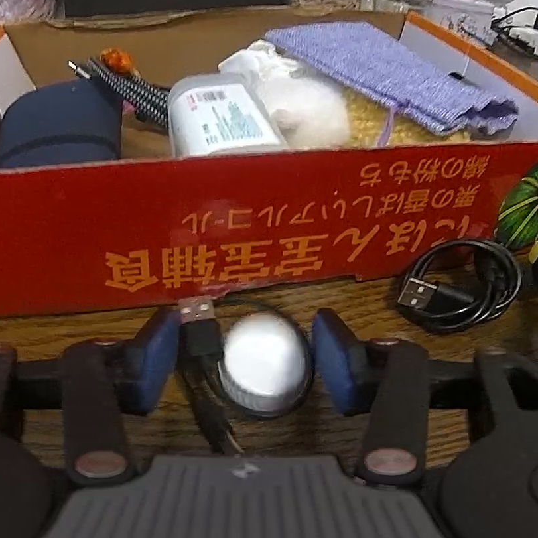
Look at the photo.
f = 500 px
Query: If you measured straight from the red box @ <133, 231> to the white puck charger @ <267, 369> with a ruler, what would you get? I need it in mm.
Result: Roughly 65 mm.
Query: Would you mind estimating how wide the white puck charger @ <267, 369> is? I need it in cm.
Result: Roughly 3.0 cm.
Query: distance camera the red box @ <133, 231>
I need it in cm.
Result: Roughly 17.0 cm.
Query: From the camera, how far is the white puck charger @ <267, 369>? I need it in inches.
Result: Roughly 6.0 in.
